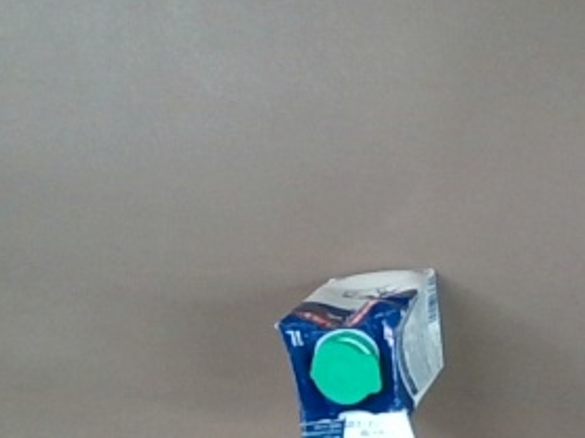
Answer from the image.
Q1. So is pixel (x=321, y=11) further from the camera than 90 cm, would you say? (yes/no)
A1. no

Q2. So is the milk at (x=359, y=376) further from the camera than 17 cm, would you say? (yes/no)
A2. yes

Q3. So is pixel (x=128, y=325) further from the camera than 100 cm, would you say? (yes/no)
A3. no

Q4. So is pixel (x=168, y=32) further from the camera than 140 cm, would you say? (yes/no)
A4. no

Q5. So is pixel (x=172, y=137) further from the camera than 40 cm, would you say? (yes/no)
A5. yes

Q6. So is pixel (x=93, y=405) further from the camera than 30 cm, would you say? (yes/no)
A6. yes

